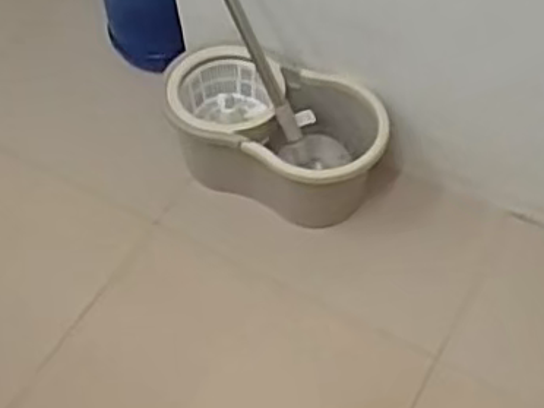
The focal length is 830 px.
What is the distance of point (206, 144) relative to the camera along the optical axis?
157.4 centimetres

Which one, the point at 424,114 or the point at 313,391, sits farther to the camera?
the point at 424,114

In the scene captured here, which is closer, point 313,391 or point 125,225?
point 313,391

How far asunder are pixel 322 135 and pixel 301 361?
44.3cm

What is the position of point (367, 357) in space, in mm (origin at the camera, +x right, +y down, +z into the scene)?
(176, 282, 1525)

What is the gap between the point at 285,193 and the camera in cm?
157.5

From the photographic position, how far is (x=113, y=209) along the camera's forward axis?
170.7 centimetres

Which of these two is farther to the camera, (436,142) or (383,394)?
(436,142)

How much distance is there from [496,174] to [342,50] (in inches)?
16.00

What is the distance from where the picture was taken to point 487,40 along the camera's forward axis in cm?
158.3

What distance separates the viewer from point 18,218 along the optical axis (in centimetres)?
179.5

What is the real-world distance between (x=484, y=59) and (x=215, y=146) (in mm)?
548

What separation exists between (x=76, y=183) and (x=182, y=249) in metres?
0.30

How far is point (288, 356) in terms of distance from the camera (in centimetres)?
155.4

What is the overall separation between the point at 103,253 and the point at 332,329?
0.50m

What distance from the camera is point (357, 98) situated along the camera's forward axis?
5.127 feet

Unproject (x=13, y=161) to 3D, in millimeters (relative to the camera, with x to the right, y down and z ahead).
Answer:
(-561, -92, 1791)

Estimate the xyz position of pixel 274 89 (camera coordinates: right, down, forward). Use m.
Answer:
(0.004, -0.223, 1.620)

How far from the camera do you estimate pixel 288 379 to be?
60.67 inches

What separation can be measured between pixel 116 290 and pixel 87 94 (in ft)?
1.54

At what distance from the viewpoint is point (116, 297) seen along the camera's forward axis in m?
1.67
